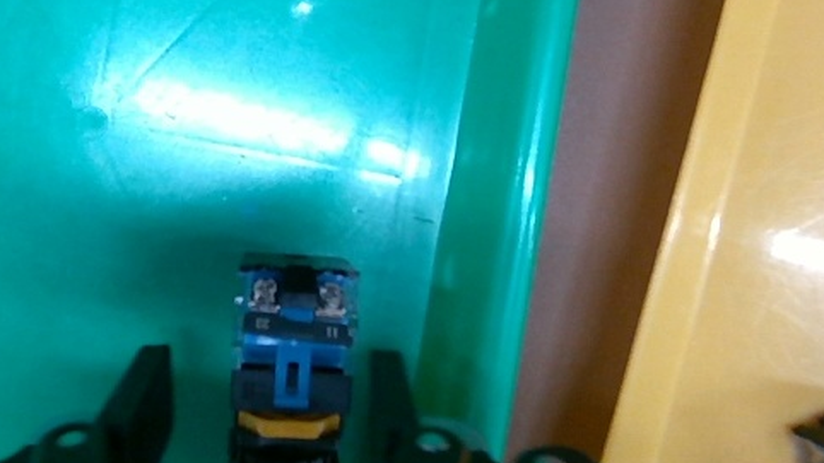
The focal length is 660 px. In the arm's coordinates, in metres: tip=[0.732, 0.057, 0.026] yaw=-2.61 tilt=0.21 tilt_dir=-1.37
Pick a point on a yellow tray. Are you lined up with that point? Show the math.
Yellow tray: at (747, 344)
Spot straight below the gripper: (273, 387)
Offset right in the image ≈ 0.145 m
Offset up in the image ≈ 0.000 m
Image right, in the arm's axes = (cos(yaw), sin(yaw)) = (cos(-2.61), sin(-2.61)) = (-0.862, -0.507)
Image up, in the arm's axes = (-sin(yaw), cos(yaw)) = (0.507, -0.862)
Move = offset right × image right + offset up × image up = 0.145 × (-0.862, -0.507) + 0.000 × (0.507, -0.862) = (-0.125, -0.074) m
New position = tip + move = (0.732, 0.057) + (-0.125, -0.074) = (0.607, -0.017) m
Length of the move = √((-0.125)² + (-0.074)²) = 0.145 m
Lined up (within 0.02 m)? 0.145 ≥ 0.02, so no
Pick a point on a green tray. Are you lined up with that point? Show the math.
Green tray: at (135, 7)
Spot straight below the gripper: (273, 387)
Offset right in the image ≈ -0.039 m
Offset up in the image ≈ 0.104 m
Image right, in the arm's axes = (cos(yaw), sin(yaw)) = (cos(-2.61), sin(-2.61)) = (-0.862, -0.507)
Image up, in the arm's axes = (-sin(yaw), cos(yaw)) = (0.507, -0.862)
Move = offset right × image right + offset up × image up = -0.039 × (-0.862, -0.507) + 0.104 × (0.507, -0.862) = (0.086, -0.070) m
New position = tip + move = (0.732, 0.057) + (0.086, -0.070) = (0.818, -0.013) m
Length of the move = √(0.086² + (-0.070)²) = 0.111 m
Lined up (within 0.02 m)? 0.111 ≥ 0.02, so no
